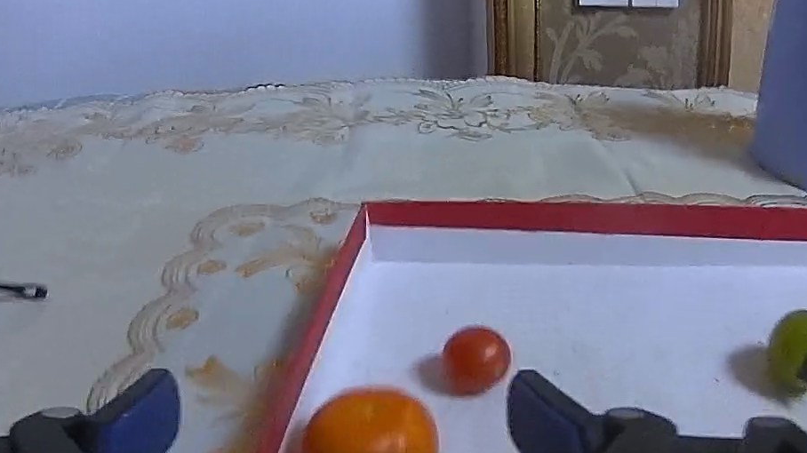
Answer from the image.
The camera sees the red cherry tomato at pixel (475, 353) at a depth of 255 mm.
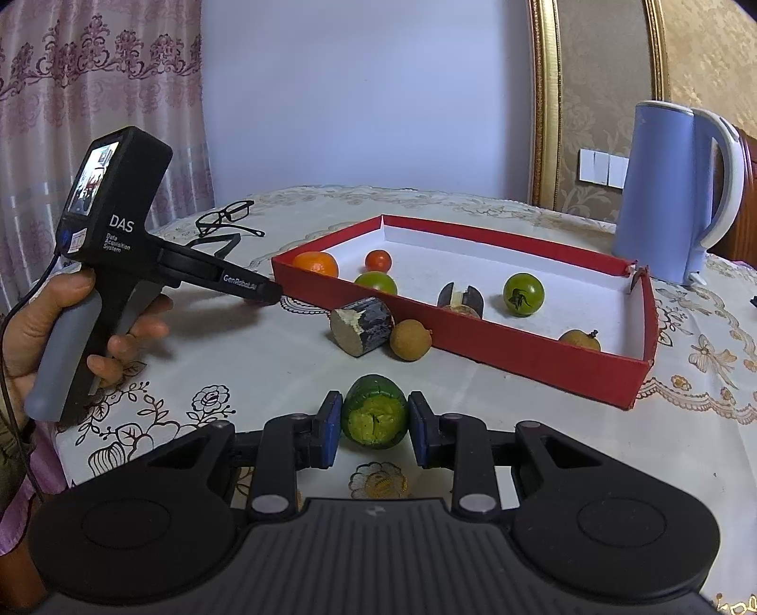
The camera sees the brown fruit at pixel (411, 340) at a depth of 225 mm.
